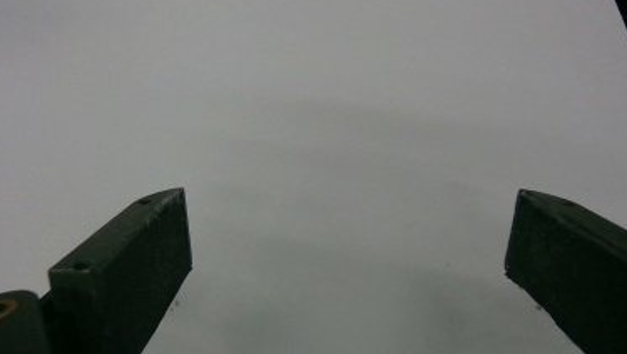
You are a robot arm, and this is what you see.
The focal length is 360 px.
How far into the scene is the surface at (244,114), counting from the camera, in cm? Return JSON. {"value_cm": 15.9}
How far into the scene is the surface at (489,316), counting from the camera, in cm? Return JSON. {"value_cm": 11.3}
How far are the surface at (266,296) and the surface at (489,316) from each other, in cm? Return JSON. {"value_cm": 7.1}
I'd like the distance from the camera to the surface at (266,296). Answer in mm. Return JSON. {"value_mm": 117}
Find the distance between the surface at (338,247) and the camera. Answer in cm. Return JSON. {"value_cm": 12.6}
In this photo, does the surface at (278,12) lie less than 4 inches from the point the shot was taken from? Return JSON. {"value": false}
